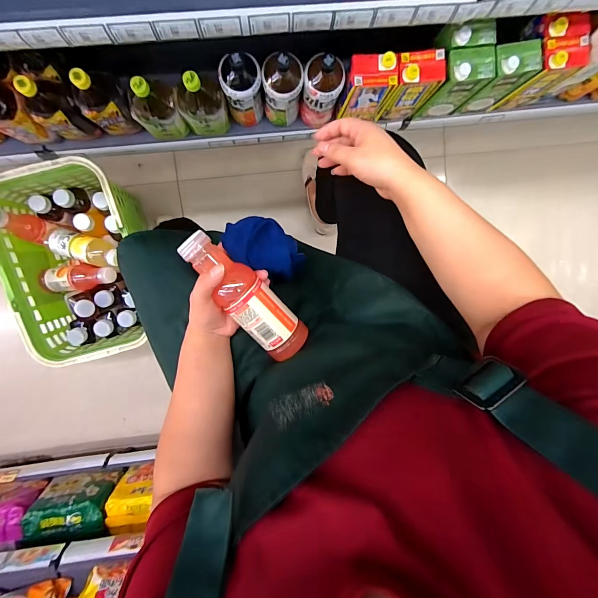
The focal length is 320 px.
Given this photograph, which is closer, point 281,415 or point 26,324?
point 281,415

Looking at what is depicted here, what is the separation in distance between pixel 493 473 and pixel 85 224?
904mm

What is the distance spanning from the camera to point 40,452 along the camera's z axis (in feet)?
3.451

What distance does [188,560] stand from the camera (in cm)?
20.3

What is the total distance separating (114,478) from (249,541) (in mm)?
876

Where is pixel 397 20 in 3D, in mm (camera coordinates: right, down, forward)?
(155, -439, 511)

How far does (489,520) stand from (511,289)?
23.9 cm

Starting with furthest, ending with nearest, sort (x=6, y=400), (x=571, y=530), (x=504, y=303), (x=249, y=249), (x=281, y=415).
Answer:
1. (x=6, y=400)
2. (x=249, y=249)
3. (x=504, y=303)
4. (x=281, y=415)
5. (x=571, y=530)

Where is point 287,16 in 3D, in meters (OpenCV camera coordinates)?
(-0.017, -0.426, 0.490)

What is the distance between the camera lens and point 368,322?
448 mm

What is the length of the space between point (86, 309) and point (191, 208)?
394 mm

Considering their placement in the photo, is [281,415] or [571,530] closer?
[571,530]

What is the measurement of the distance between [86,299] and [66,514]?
52.6cm

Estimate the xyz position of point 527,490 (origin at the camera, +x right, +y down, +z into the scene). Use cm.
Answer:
(11.8, 9.9, 16.7)

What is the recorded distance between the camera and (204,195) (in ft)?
3.127

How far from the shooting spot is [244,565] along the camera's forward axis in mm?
202

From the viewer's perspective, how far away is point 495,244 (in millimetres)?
339

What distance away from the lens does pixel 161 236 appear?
0.519 metres

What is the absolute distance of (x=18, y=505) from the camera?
810 mm

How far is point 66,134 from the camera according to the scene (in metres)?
0.751

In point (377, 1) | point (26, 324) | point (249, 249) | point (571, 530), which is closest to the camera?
point (571, 530)

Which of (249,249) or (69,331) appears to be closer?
(249,249)

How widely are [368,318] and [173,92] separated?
62.4 centimetres
